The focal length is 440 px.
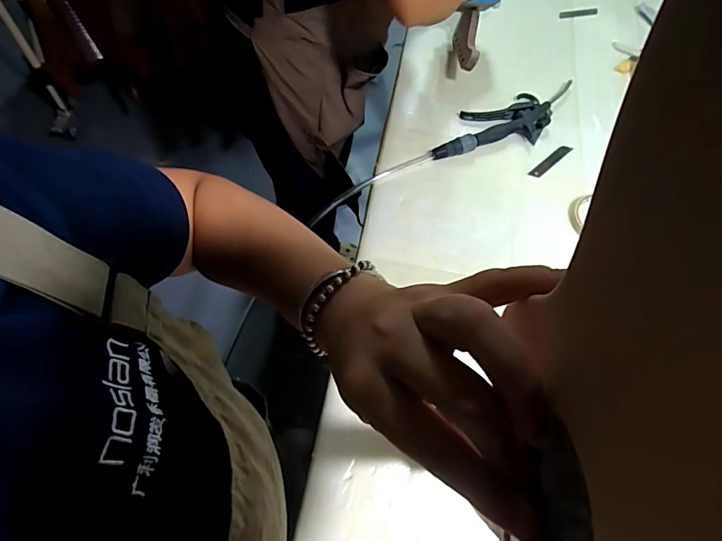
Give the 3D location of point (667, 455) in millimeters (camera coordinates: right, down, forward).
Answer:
(108, 65, 156)

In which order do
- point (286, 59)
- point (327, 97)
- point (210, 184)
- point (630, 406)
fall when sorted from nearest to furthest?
point (630, 406)
point (210, 184)
point (286, 59)
point (327, 97)

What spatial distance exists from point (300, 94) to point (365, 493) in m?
0.594

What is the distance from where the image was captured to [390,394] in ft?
0.547

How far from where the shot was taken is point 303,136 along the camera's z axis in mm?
835

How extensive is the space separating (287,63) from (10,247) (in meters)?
0.583

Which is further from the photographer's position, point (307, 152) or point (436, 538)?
point (307, 152)

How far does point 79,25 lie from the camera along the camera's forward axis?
160.6cm

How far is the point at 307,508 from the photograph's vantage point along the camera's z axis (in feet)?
1.604

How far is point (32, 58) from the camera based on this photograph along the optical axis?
1446mm

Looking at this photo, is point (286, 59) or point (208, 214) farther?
point (286, 59)

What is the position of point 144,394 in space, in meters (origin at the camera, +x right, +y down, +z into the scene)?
(-0.105, 0.060, 0.214)

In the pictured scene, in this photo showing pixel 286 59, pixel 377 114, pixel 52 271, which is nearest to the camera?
pixel 52 271

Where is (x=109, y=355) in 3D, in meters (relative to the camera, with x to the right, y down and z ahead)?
(-0.119, 0.040, 0.208)

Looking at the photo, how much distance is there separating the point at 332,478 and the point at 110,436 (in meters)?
0.365

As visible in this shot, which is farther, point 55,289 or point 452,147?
point 452,147

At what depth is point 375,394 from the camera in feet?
0.550

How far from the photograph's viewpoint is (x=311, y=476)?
1.661ft

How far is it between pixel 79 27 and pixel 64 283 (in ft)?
6.132

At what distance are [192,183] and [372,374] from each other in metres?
0.239

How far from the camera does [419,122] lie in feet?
2.456

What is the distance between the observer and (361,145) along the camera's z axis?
1718mm

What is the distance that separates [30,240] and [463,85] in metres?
0.752
